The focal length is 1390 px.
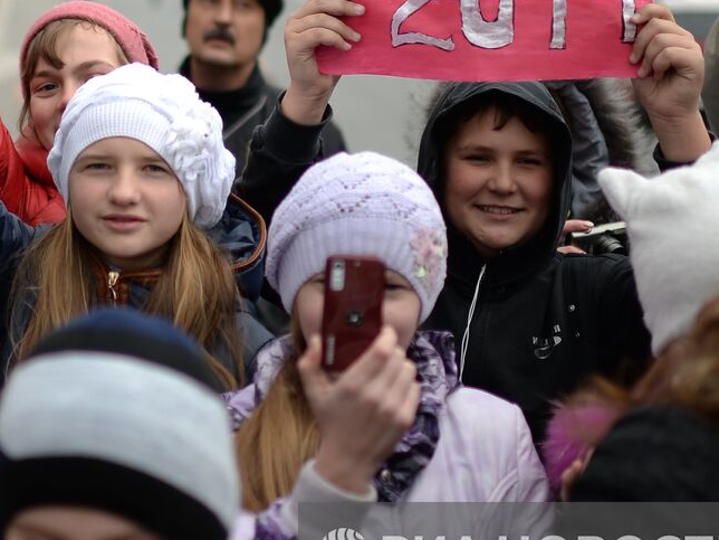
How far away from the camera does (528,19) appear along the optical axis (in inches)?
125

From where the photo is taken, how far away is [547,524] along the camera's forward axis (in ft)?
7.81

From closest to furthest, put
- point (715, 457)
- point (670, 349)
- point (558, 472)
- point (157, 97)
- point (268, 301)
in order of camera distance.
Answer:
point (715, 457)
point (670, 349)
point (558, 472)
point (157, 97)
point (268, 301)

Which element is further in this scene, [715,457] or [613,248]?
[613,248]

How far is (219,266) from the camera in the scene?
3.05 metres

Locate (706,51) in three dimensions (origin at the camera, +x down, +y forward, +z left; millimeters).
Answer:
(-696, 4450, -1106)

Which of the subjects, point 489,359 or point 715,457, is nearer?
point 715,457

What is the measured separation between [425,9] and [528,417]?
95cm

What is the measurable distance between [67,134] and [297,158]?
57 cm

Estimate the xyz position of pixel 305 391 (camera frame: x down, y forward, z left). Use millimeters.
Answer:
(214, 2454, 96)

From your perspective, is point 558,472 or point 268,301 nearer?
point 558,472

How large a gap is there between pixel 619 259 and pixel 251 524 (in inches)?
53.3

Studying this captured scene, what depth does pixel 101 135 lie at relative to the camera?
2.96 meters

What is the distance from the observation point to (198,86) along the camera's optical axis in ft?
18.6

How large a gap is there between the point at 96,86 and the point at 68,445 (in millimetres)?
1464

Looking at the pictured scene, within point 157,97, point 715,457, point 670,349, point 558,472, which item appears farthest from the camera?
point 157,97

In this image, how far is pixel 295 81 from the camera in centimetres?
317

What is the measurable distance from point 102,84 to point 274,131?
0.46m

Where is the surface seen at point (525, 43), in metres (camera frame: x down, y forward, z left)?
(-0.52, 3.16, -0.38)

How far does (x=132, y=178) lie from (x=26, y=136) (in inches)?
45.0

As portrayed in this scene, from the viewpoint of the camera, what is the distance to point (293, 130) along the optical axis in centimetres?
329

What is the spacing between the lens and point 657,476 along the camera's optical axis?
1783 millimetres

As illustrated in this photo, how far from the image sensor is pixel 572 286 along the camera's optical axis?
3.17m
